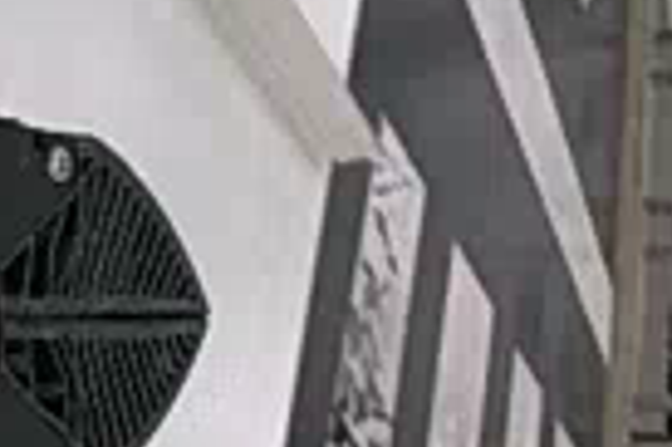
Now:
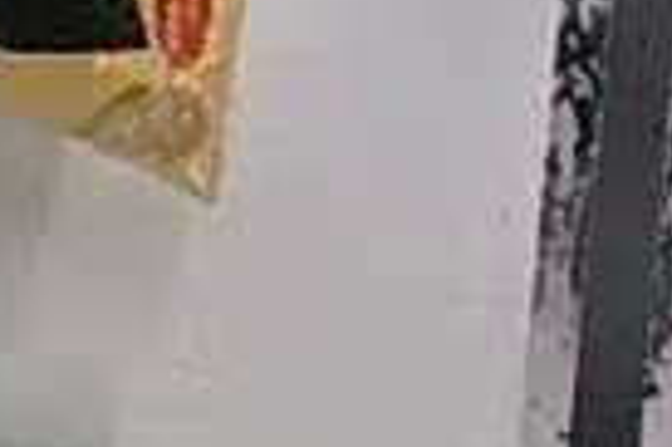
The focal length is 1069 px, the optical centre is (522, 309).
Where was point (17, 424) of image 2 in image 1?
out of view
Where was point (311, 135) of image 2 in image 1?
out of view
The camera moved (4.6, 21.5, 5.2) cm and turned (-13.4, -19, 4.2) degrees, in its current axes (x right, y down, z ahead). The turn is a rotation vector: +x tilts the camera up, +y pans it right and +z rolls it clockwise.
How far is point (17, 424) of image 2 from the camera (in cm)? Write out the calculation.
Same point in image 1: out of view, so can't triangulate
Depth by eye ≈ 31.9 cm
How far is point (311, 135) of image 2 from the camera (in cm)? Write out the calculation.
Same point in image 1: out of view, so can't triangulate
Depth by eye ≈ 42.5 cm
